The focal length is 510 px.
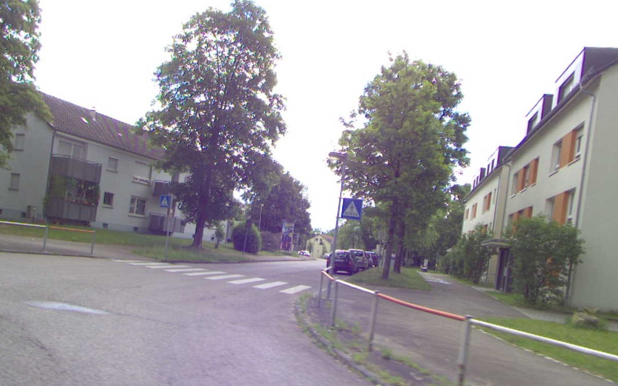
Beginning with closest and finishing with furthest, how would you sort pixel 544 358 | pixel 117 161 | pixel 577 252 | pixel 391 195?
1. pixel 544 358
2. pixel 577 252
3. pixel 391 195
4. pixel 117 161

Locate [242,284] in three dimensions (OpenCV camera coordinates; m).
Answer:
(-2.24, 2.95, 16.84)

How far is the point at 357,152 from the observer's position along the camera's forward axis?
23862 millimetres

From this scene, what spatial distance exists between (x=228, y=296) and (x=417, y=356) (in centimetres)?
651

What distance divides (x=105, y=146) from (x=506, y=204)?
29.2 m

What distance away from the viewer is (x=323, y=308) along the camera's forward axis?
12.2 m

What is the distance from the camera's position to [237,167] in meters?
39.0

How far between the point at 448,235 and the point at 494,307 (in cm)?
6288

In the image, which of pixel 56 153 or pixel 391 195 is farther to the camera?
pixel 56 153

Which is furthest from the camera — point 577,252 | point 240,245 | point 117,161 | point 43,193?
point 240,245

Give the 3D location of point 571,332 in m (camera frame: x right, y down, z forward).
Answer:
(6.56, 3.39, 13.08)

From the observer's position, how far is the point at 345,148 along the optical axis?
25649mm

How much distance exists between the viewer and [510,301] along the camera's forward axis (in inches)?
854

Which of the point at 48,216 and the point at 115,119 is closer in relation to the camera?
the point at 48,216

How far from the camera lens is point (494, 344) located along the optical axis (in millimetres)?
10212

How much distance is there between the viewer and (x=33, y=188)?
1306 inches

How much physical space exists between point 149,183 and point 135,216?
2936mm

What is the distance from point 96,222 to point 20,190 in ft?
17.6

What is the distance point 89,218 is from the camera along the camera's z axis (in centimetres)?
3454

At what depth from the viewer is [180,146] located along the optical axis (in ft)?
132

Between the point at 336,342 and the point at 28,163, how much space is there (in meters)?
32.5

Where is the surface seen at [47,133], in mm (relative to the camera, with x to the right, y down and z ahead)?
(-17192, -3735, 33191)
